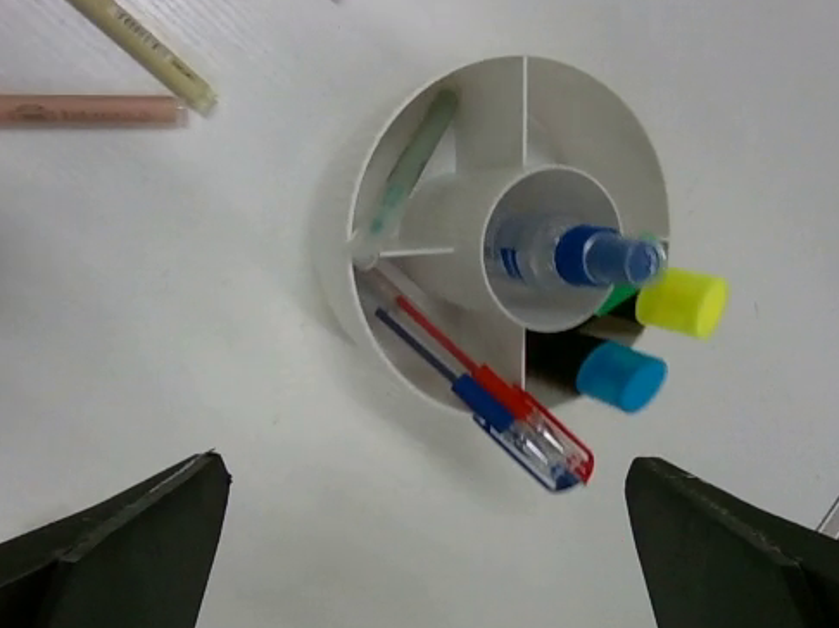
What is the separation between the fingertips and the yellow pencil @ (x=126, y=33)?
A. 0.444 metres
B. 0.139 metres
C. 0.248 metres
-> C
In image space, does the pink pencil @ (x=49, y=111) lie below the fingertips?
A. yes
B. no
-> B
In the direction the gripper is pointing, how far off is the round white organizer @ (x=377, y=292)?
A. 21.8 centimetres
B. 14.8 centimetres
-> B
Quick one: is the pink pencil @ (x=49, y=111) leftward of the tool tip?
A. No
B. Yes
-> B
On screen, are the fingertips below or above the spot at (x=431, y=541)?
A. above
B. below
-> A
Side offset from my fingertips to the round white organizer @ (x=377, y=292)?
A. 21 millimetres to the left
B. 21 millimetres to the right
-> A
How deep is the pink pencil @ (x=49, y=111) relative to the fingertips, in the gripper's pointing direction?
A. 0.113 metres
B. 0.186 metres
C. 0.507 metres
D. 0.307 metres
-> B
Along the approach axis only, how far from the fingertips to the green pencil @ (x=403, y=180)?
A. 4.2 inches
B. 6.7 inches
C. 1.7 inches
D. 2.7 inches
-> B
